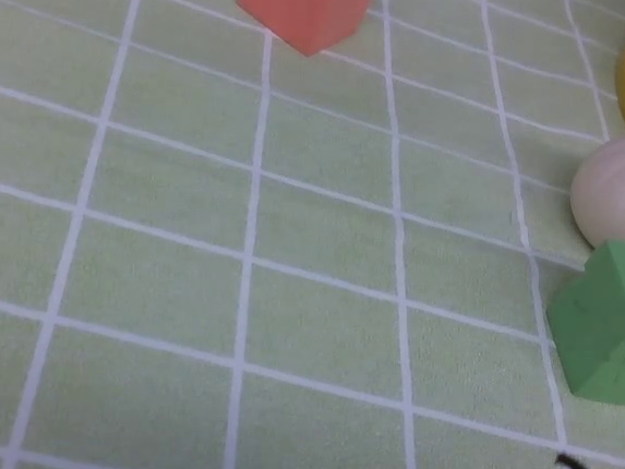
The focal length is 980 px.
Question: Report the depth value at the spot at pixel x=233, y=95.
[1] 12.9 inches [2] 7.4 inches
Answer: [1] 12.9 inches

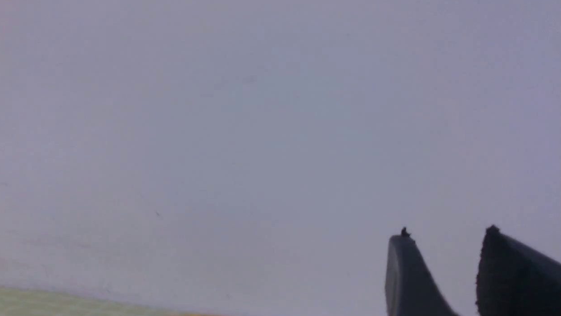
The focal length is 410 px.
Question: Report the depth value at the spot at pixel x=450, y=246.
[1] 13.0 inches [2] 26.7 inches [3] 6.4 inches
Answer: [2] 26.7 inches

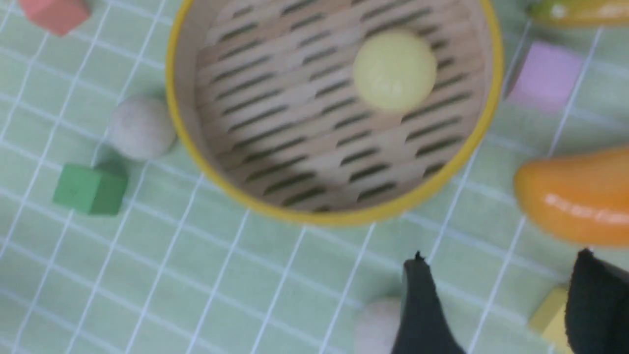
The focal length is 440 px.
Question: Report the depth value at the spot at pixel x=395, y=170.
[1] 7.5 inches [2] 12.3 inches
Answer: [2] 12.3 inches

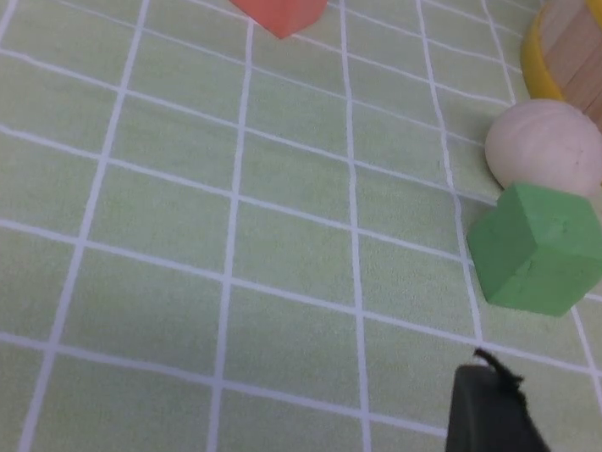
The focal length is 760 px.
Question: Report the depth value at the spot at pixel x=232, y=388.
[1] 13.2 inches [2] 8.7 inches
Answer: [2] 8.7 inches

